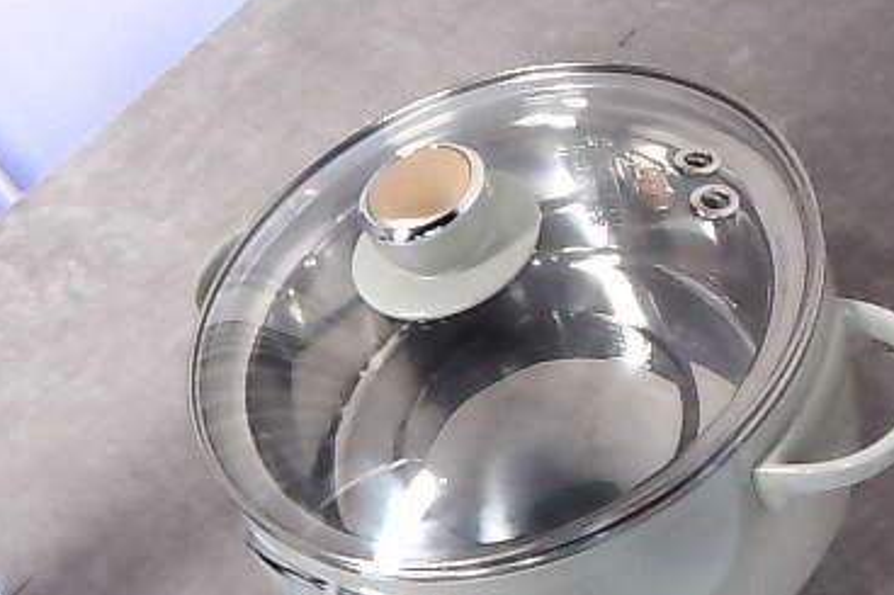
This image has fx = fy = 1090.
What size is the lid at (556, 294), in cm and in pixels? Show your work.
Actual size ≈ 23.3 cm
Endpoints: (215, 458), (802, 176)
Size in pixels = √((802 − 215)² + (458 − 176)²) = 651 px
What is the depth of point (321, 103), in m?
0.765
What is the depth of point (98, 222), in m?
0.795
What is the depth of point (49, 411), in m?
0.694
